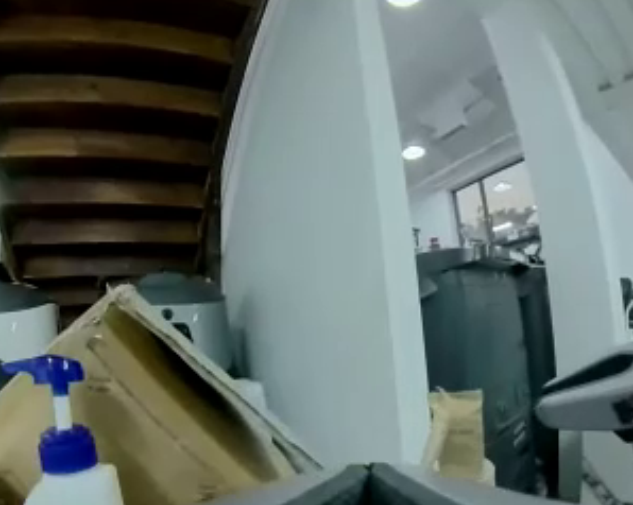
I want to know how far the surface at x=489, y=64 is from the camera. Roughly is fine. Spell it out.
Answer: fourteen feet
What's the z-distance of the surface at x=109, y=136 from the camera? Roughly is fine. Spell it out.
Answer: five feet
Hey, which is nearer the camera, the surface at x=402, y=253 or the surface at x=425, y=20?
Answer: the surface at x=402, y=253
Tell which is farther away: the surface at x=162, y=497 or the surface at x=137, y=204.
Answer: the surface at x=137, y=204
how far the surface at x=162, y=497 from the surface at x=109, y=136
Roughly is fine. Spell it out.
Answer: six feet
How far from the surface at x=137, y=204 is the surface at x=425, y=20? Roughly is fine. Spell it out.
Answer: thirteen feet
How far does the camera sit from the surface at x=455, y=37? Roughly is fine. Spell it out.
Answer: twelve feet
